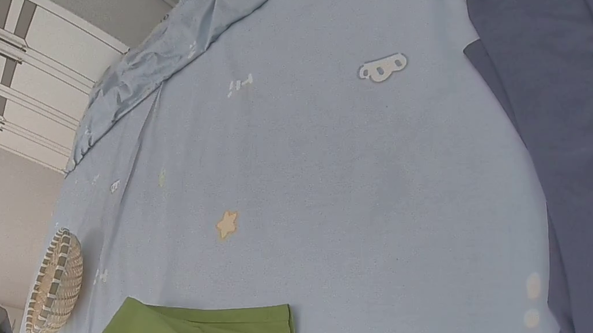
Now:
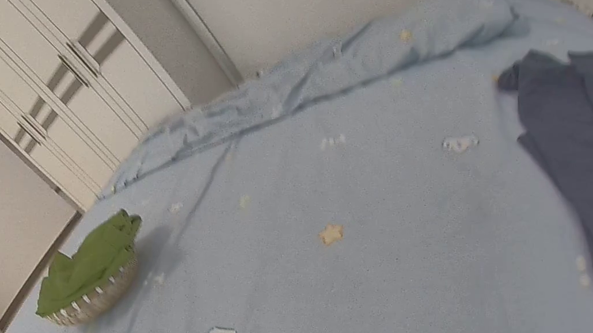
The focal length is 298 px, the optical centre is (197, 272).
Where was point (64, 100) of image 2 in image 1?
[6, 83]
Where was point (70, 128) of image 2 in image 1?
[22, 106]
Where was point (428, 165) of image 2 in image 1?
[338, 110]
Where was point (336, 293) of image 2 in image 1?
[225, 304]
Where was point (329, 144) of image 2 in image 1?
[236, 89]
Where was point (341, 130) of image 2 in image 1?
[250, 67]
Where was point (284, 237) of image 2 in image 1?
[189, 227]
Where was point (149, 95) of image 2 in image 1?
[84, 51]
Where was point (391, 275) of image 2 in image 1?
[276, 286]
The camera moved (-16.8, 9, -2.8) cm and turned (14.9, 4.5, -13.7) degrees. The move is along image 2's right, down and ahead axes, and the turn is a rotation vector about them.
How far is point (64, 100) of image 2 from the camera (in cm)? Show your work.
Same point in image 1: (6, 83)
Lens distortion: too large to triangulate
Depth: about 161.5 cm
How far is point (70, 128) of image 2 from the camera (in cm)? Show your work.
Same point in image 1: (22, 106)
Lens distortion: too large to triangulate
Depth: about 180.0 cm
